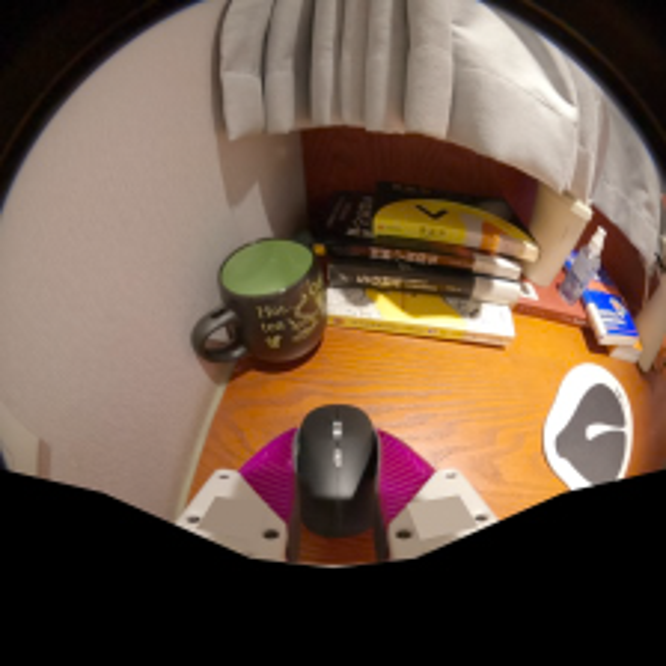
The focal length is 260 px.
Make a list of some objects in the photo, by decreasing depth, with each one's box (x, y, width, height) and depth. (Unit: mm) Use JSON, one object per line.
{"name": "book", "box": [312, 193, 211, 86], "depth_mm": 281}
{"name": "book", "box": [372, 181, 166, 81], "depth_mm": 271}
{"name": "book", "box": [327, 259, 193, 47], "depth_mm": 270}
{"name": "book", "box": [327, 288, 187, 60], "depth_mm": 255}
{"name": "black mug", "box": [190, 238, 137, 125], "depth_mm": 180}

